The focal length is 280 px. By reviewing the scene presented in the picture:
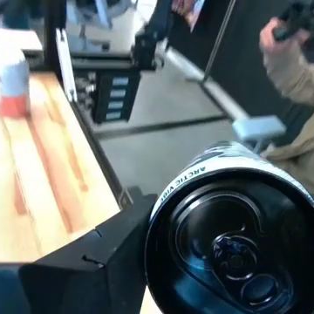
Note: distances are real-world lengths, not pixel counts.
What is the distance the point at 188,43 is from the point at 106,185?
2.42 m

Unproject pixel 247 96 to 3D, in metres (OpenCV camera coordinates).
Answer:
(0.760, -0.512, 2.293)

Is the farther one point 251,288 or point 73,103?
point 73,103

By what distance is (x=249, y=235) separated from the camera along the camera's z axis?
0.260ft

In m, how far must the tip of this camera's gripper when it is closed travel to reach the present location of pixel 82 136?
0.55

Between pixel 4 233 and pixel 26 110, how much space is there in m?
0.26

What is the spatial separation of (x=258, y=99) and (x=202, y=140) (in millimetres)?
616

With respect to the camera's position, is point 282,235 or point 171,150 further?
point 171,150

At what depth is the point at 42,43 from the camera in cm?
75.5

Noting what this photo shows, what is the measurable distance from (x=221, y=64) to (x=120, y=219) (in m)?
2.56

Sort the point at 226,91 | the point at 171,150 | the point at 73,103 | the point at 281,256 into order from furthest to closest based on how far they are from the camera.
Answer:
the point at 226,91 > the point at 171,150 > the point at 73,103 > the point at 281,256

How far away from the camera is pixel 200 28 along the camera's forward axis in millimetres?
2482

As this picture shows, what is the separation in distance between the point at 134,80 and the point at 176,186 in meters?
0.80

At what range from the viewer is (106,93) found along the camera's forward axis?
0.85 meters

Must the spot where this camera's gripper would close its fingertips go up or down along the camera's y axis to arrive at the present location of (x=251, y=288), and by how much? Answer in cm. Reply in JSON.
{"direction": "down", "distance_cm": 1.9}

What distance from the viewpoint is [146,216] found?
0.09 metres

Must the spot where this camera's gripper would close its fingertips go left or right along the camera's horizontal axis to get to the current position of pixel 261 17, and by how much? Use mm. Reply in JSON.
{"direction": "right", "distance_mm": 733}

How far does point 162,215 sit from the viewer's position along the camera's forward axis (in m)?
0.09

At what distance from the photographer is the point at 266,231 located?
3.10 inches

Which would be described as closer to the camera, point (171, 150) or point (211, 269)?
point (211, 269)

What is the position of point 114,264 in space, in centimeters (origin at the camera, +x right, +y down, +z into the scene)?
(-1.0, 2.5, 6.9)

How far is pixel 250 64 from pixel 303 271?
2340 millimetres

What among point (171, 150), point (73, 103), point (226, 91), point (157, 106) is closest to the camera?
point (73, 103)

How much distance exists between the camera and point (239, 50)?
2.22 m

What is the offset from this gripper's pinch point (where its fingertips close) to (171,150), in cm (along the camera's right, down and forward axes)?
(7.3, -6.3, 178.4)

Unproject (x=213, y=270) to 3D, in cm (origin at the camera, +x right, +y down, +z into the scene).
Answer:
(1.7, 3.4, 8.2)

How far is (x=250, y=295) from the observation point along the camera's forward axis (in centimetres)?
8.0
